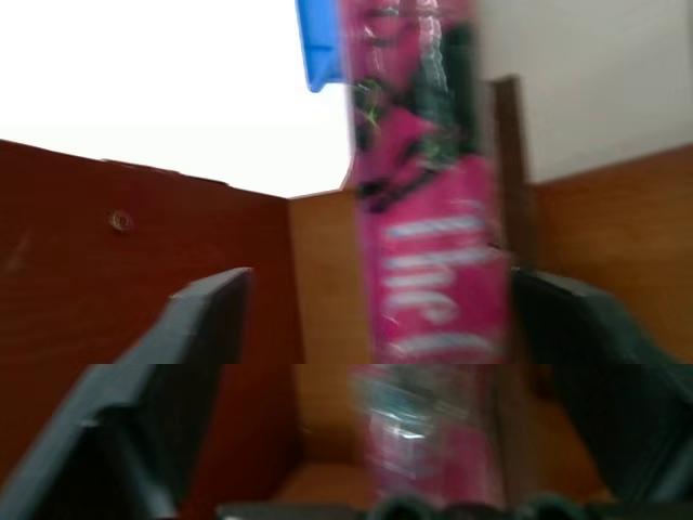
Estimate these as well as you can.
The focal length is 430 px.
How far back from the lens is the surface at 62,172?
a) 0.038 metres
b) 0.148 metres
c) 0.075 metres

b

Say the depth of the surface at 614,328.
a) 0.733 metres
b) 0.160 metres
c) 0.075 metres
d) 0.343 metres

c

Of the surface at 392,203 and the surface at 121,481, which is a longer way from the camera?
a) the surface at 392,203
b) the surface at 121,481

a

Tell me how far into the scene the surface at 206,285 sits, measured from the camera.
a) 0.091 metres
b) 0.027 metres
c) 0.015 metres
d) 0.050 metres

a

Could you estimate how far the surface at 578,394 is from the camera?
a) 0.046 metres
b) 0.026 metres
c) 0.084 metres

c

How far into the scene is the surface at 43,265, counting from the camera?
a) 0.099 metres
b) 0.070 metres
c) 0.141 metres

c

